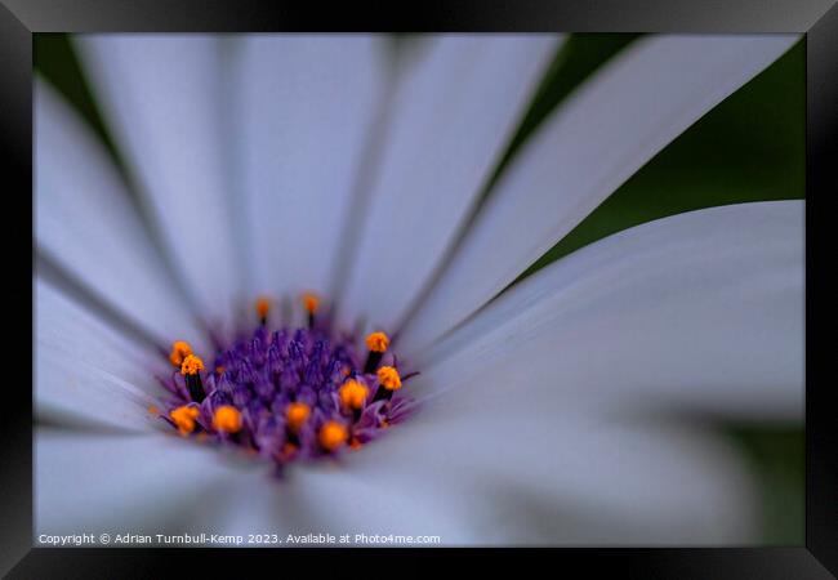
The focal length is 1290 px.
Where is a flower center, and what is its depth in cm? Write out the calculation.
Position in the image: (286, 389)
Edges: (150, 410), (413, 374)
Apparent size = √((413 − 150)² + (410 − 374)²) = 265 px
Actual size ≈ 1.5 cm
Depth = focal length × actual size ÷ apparent size = 1290 × 1.5 ÷ 265 = 7.3 cm
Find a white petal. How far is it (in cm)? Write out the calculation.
Position in the image: (536, 481)
Edges: (304, 481), (749, 489)
Apparent size = √((749 − 304)² + (489 − 481)²) = 445 px
Actual size ≈ 2.2 cm
Depth = focal length × actual size ÷ apparent size = 1290 × 2.2 ÷ 445 = 6.4 cm
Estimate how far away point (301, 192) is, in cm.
7.9
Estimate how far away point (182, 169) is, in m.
0.078
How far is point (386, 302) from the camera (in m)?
0.080
